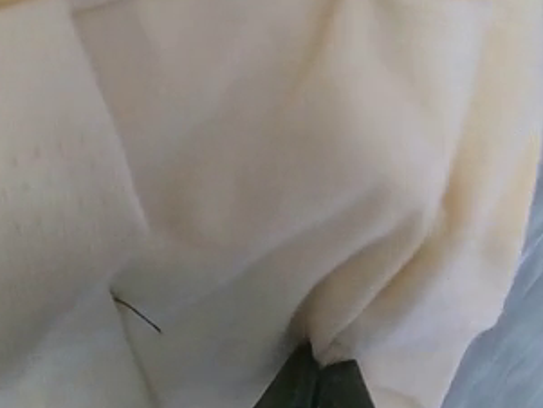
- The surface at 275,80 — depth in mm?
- around 121 millimetres
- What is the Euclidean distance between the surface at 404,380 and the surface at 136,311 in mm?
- around 68 millimetres
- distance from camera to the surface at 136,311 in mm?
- around 124 millimetres
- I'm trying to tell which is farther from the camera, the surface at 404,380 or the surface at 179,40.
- the surface at 404,380
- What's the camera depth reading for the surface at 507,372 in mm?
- around 224 millimetres
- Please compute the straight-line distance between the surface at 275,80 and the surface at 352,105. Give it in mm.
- around 14 millimetres
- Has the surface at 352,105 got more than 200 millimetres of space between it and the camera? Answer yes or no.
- no
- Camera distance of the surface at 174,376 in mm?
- around 135 millimetres
